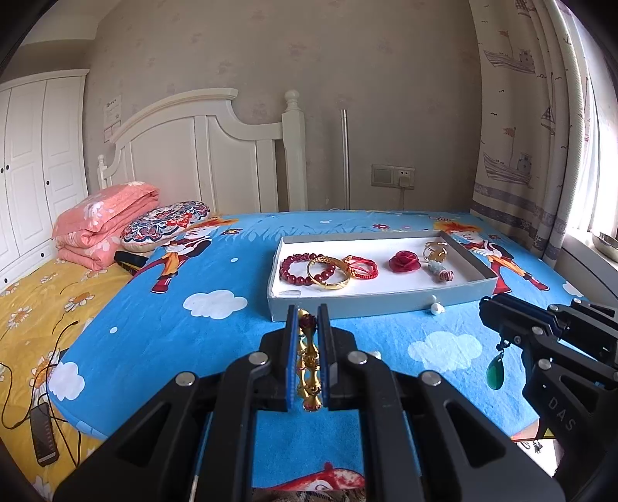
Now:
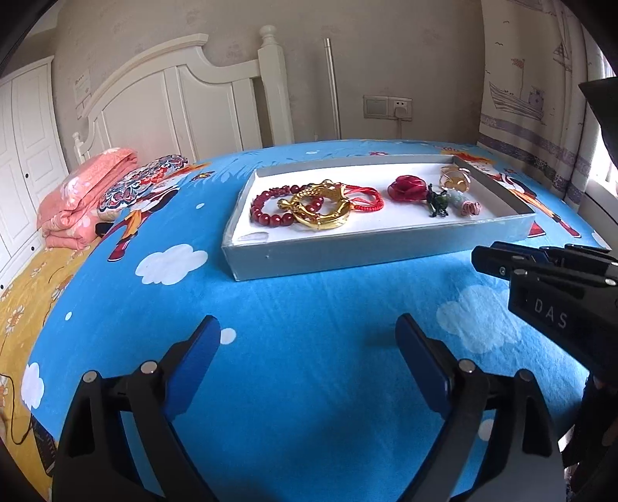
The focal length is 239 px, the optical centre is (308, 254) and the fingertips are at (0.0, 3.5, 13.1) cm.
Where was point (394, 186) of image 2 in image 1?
[394, 260]
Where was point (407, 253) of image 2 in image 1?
[392, 309]
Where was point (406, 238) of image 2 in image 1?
[392, 299]
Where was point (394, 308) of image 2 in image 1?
[379, 344]
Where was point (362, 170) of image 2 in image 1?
[366, 244]
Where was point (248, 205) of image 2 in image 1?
[278, 266]
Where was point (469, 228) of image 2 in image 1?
[441, 292]
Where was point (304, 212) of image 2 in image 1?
[321, 277]
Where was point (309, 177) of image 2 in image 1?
[324, 247]
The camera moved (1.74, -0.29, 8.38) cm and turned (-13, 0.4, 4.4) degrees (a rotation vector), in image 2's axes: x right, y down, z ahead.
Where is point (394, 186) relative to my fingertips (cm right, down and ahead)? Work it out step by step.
In image 1: (394, 260)
Lens distortion: too large to triangulate
Depth ≈ 24.1 cm
Right of the camera ≈ 9.5 cm
Down from the camera ≈ -7.4 cm
From the fingertips = (right, down, depth) - fingertips = (9.5, -7.4, 24.1) - (0.0, 3.5, 13.1) = (9.5, -10.9, 11.0) cm
Between the fingers? no
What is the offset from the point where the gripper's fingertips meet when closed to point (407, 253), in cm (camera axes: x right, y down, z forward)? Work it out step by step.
In image 1: (392, 309)
Lens distortion: too large to triangulate
Depth ≈ 16.8 cm
Right of the camera ≈ 7.5 cm
Down from the camera ≈ -0.1 cm
From the fingertips = (right, down, depth) - fingertips = (7.5, -0.1, 16.8) - (0.0, 3.5, 13.1) = (7.5, -3.6, 3.7) cm
Between the fingers? no
